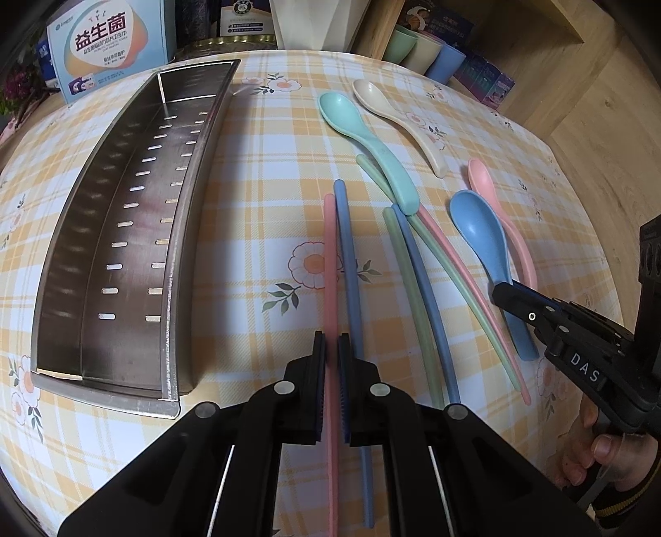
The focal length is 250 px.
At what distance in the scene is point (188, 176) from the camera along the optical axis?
10.7 cm

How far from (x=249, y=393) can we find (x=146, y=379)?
59 mm

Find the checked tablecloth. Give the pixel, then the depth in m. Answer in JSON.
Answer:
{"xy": [256, 207], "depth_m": 0.156}

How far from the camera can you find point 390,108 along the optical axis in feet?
0.742

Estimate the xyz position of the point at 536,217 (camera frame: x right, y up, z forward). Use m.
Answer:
(0.266, 0.073, 0.240)

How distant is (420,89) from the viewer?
0.993 ft

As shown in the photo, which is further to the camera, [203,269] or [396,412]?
[203,269]

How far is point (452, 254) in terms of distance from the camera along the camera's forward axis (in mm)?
172

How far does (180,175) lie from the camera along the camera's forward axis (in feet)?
0.505

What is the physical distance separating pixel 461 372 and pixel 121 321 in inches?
8.33

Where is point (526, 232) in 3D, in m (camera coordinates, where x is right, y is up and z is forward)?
(0.221, 0.047, 0.219)

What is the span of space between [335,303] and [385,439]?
0.087 meters

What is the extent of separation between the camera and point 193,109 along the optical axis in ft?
0.615

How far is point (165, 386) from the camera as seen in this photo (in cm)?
7.1

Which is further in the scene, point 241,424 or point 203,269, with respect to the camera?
point 203,269

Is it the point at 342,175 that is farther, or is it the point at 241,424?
the point at 342,175

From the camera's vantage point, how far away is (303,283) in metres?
0.142

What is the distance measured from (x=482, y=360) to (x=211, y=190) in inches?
8.74
